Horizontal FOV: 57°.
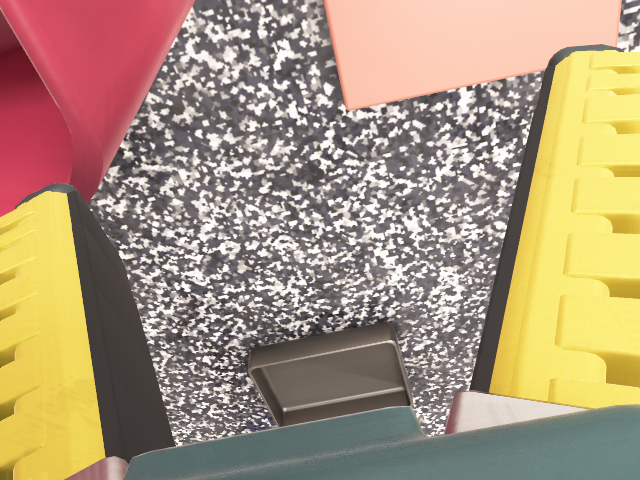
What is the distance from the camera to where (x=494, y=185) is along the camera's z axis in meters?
0.48

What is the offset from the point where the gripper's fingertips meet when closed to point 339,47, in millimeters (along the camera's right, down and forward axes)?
(14, -107, 236)

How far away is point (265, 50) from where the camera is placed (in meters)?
0.41

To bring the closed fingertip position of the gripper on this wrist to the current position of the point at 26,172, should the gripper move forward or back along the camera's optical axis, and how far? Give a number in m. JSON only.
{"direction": "forward", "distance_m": 0.045}

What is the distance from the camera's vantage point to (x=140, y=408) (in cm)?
9.3

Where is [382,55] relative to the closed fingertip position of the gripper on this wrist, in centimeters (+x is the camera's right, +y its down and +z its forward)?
(4.2, -10.3, 24.0)

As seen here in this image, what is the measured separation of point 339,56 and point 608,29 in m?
0.17

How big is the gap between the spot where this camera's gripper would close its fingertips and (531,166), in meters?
0.06

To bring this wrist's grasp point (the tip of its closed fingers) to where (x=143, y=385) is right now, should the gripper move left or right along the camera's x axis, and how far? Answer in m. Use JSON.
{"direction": "left", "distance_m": 0.029}

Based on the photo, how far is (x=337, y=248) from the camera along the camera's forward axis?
522mm

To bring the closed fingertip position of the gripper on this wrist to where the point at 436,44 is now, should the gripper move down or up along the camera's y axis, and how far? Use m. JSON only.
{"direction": "up", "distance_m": 0.109}

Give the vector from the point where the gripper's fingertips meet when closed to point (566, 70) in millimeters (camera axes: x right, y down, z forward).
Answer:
(50, -17, -25)

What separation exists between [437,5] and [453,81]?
52mm

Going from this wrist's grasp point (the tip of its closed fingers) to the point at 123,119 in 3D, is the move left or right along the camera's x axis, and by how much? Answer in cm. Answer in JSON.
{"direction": "left", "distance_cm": 5.5}

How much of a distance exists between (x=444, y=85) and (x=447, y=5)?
0.170ft

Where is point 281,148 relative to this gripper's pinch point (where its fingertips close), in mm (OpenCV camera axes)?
(-28, -55, 320)

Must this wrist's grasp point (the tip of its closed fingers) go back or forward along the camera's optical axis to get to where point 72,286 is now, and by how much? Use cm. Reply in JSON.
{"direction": "back", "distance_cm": 3.5}

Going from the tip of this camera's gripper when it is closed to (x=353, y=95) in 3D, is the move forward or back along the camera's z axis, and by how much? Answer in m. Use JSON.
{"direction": "forward", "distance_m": 0.256}

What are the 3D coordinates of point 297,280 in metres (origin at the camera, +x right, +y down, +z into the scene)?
(-0.021, 0.038, 0.545)

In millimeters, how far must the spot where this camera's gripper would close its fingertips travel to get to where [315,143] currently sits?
324
